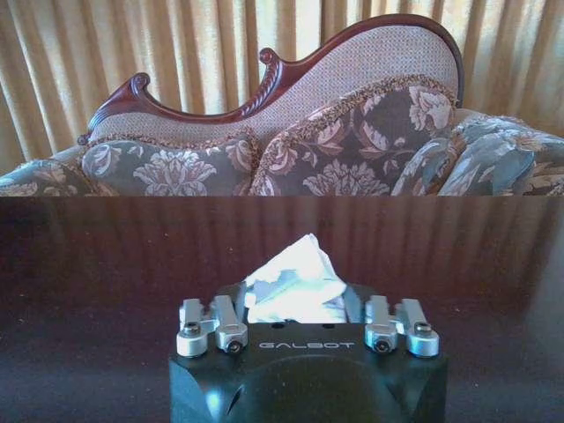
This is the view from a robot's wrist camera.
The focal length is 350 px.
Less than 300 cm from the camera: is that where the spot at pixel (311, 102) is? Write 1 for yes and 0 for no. 1
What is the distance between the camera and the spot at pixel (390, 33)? 133.9 cm.
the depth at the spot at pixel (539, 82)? 189.6 cm.
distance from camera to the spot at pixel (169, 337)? 21.0 cm.
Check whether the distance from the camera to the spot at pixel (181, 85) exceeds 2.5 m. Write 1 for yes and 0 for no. 0
